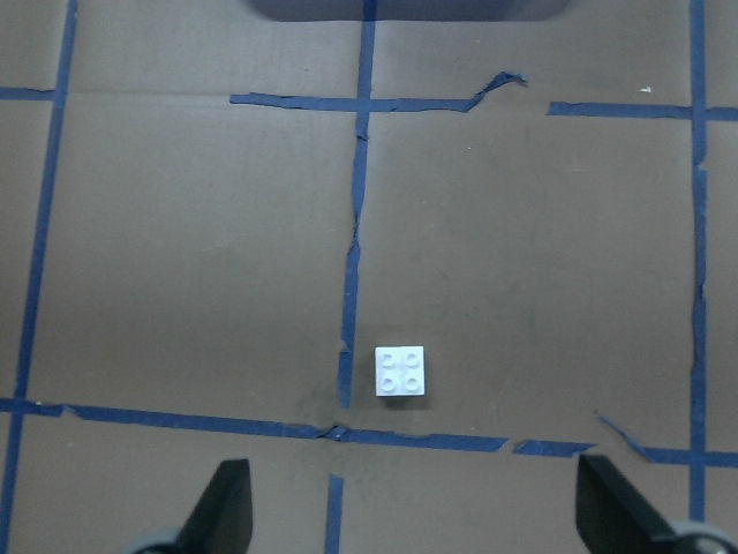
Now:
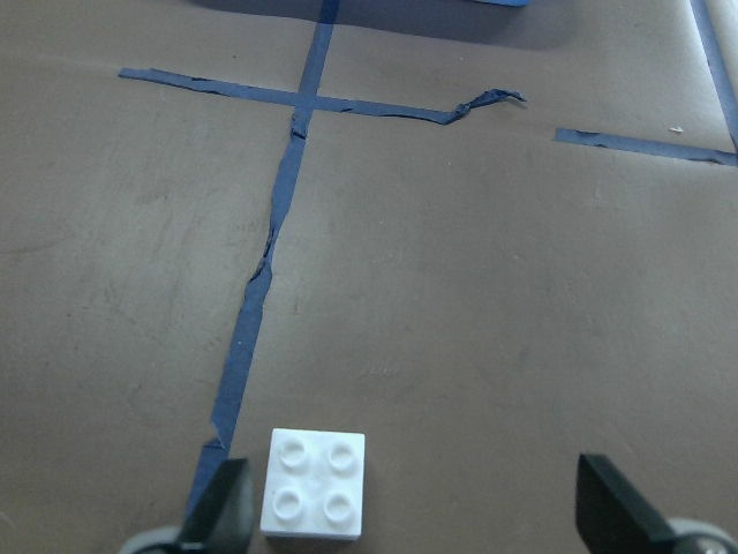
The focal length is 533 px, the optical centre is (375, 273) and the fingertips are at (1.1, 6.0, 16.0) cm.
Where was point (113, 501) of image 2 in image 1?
[300, 383]
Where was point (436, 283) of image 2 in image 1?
[461, 243]
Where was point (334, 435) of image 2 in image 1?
[407, 348]
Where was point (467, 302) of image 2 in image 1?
[480, 254]
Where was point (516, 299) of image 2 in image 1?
[511, 248]
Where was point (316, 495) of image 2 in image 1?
[401, 378]
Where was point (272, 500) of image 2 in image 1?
[380, 382]
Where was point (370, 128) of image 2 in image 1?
[412, 124]
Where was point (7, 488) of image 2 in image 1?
[248, 380]
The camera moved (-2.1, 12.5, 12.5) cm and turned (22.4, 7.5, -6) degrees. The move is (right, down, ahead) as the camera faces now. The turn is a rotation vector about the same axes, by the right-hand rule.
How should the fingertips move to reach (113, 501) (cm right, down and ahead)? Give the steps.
Same point in image 1: (300, 383)
Lens distortion: small
With the camera's turn undone = (300, 383) rotated by (-22.4, -7.5, 6) degrees = (179, 626)
Shift in y = 626 − 501 = 125 px
Pixels from centre = 626 − 273 = 353 px
Depth = (focal length × move down − pixels from centre × move ahead) / shift = (533 × 12.5 − 353 × 12.5) / 125 = (6662.5 − 4412.5) / 125 = 2250 / 125 = 18.0 cm
Right of the camera = (x − centre x) × depth / focal length = (113 − 375) × 18.0 / 533 = -8.8 cm
Down from the camera = (y − centre y) × depth / focal length = (501 − 273) × 18.0 / 533 = 7.7 cm
From the fingertips = (right, down, depth) − fingertips = (-8.8, 7.7, 18.0) − (1.1, 6.0, 16.0) = (-9.9, 1.7, 2.0) cm
Between the fingers? no
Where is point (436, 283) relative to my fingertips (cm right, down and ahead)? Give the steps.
Same point in image 1: (461, 243)
Lens distortion: small
With the camera's turn undone = (461, 243) rotated by (-22.4, -7.5, 6) degrees = (384, 463)
Shift in y = 463 − 283 = 180 px
Pixels from centre = 463 − 273 = 190 px
Depth = (focal length × move down − pixels from centre × move ahead) / shift = (533 × 12.5 − 190 × 12.5) / 180 = (6662.5 − 2375) / 180 = 4287.5 / 180 = 23.8 cm
Right of the camera = (x − centre x) × depth / focal length = (436 − 375) × 23.8 / 533 = 2.7 cm
Down from the camera = (y − centre y) × depth / focal length = (283 − 273) × 23.8 / 533 = 0.4 cm
From the fingertips = (right, down, depth) − fingertips = (2.7, 0.4, 23.8) − (1.1, 6.0, 16.0) = (1.6, -5.6, 7.8) cm
Between the fingers? no
